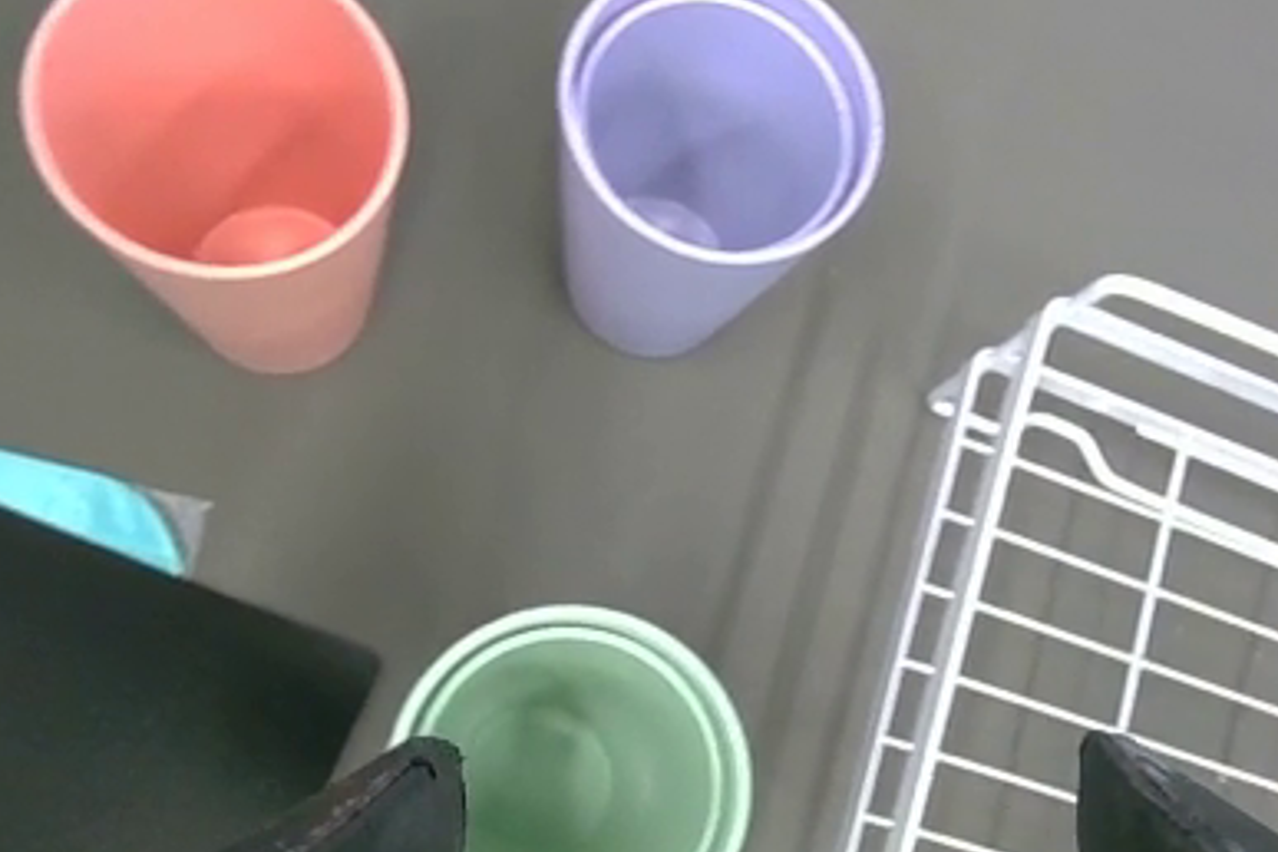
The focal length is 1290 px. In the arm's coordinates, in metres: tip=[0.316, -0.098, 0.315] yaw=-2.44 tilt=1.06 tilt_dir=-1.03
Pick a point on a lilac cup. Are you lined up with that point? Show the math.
Lilac cup: at (721, 117)
Going straight down, the gripper lands at: (528, 802)
Gap right in the image ~ 0.045 m
Gap up in the image ~ 0.208 m
Image right, in the arm's axes = (cos(yaw), sin(yaw)) = (cos(-2.44), sin(-2.44)) = (-0.764, -0.645)
Image up, in the arm's axes = (-sin(yaw), cos(yaw)) = (0.645, -0.764)
Move = gap right * image right + gap up * image up = 0.045 * (-0.764, -0.645) + 0.208 * (0.645, -0.764) = (0.100, -0.188) m
New position = tip + move = (0.316, -0.098) + (0.100, -0.188) = (0.416, -0.286) m
Distance to move = sqrt(0.100**2 + (-0.188)**2) = 0.213 m
Lined up (within 0.02 m)? 0.213 >= 0.02, so no
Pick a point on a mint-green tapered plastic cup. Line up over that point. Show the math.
Mint-green tapered plastic cup: at (582, 820)
Going straight down, the gripper lands at: (528, 802)
Gap right in the image ~ 0.018 m
Gap up in the image ~ -0.006 m
Image right, in the arm's axes = (cos(yaw), sin(yaw)) = (cos(-2.44), sin(-2.44)) = (-0.764, -0.645)
Image up, in the arm's axes = (-sin(yaw), cos(yaw)) = (0.645, -0.764)
Move = gap right * image right + gap up * image up = 0.018 * (-0.764, -0.645) + (-0.006) * (0.645, -0.764) = (-0.018, -0.007) m
New position = tip + move = (0.316, -0.098) + (-0.018, -0.007) = (0.298, -0.105) m
Distance to move = sqrt((-0.018)**2 + (-0.007)**2) = 0.019 m
Lined up before moving (within 0.02 m)? 0.019 < 0.02, so yes
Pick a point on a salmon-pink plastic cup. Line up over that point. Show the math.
Salmon-pink plastic cup: at (216, 100)
Going straight down, the gripper lands at: (528, 802)
Gap right in the image ~ -0.102 m
Gap up in the image ~ 0.198 m
Image right, in the arm's axes = (cos(yaw), sin(yaw)) = (cos(-2.44), sin(-2.44)) = (-0.764, -0.645)
Image up, in the arm's axes = (-sin(yaw), cos(yaw)) = (0.645, -0.764)
Move = gap right * image right + gap up * image up = -0.102 * (-0.764, -0.645) + 0.198 * (0.645, -0.764) = (0.206, -0.085) m
New position = tip + move = (0.316, -0.098) + (0.206, -0.085) = (0.522, -0.183) m
Distance to move = sqrt(0.206**2 + (-0.085)**2) = 0.223 m
Lined up before moving (within 0.02 m)? 0.223 >= 0.02, so no
